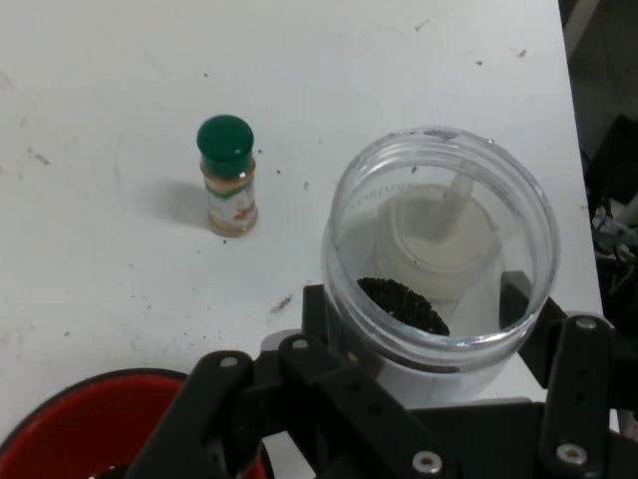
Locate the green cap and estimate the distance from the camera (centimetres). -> (224, 141), 38.3 cm
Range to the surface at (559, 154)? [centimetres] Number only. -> 52.9
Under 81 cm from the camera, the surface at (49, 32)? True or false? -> True
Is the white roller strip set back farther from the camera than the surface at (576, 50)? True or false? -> No white roller strip in this image
